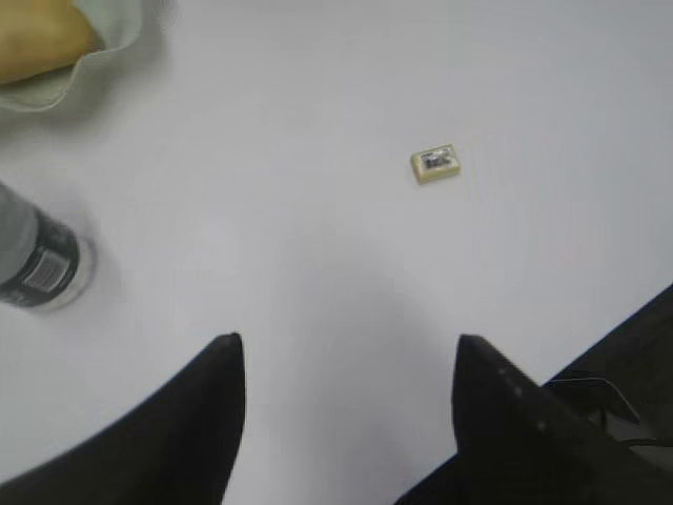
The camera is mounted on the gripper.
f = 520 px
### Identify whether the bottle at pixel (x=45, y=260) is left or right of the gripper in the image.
Left

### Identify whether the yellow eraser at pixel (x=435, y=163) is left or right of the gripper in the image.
Right

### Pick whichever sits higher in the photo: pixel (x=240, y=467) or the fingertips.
The fingertips

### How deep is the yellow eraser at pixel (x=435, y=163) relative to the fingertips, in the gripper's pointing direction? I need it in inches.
10.7 in

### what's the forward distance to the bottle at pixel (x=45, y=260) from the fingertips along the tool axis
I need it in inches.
6.8 in

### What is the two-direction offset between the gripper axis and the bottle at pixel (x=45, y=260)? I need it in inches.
6.7 in to the left, then 1.8 in down

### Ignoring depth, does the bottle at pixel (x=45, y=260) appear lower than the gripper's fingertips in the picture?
No

